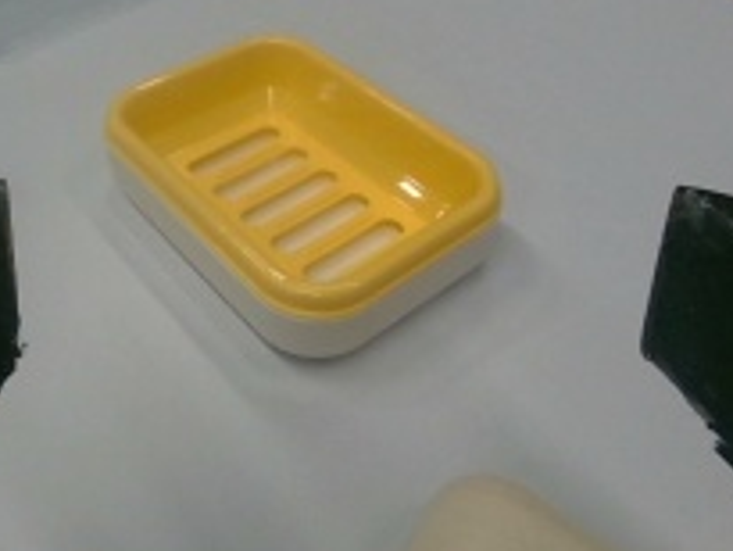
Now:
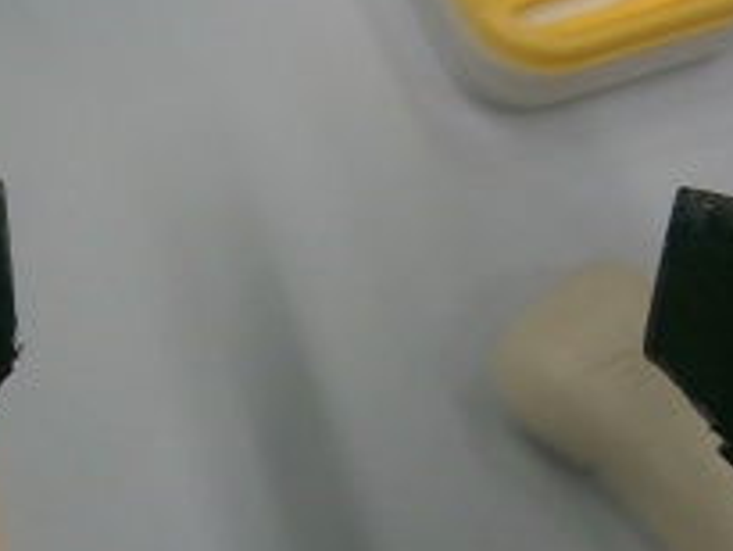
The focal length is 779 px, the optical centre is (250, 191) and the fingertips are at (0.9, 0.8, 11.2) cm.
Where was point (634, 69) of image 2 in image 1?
[421, 292]
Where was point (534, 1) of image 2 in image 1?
[319, 259]
